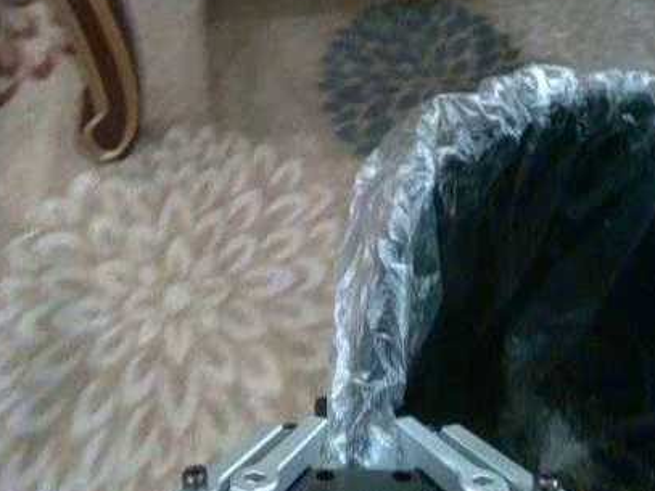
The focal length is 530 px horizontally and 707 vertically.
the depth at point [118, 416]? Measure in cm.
54.6 cm
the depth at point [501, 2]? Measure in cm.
94.6 cm
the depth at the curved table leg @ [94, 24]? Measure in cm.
59.0 cm
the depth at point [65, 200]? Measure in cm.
67.5 cm
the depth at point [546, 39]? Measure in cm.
89.8 cm
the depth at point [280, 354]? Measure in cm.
58.9 cm
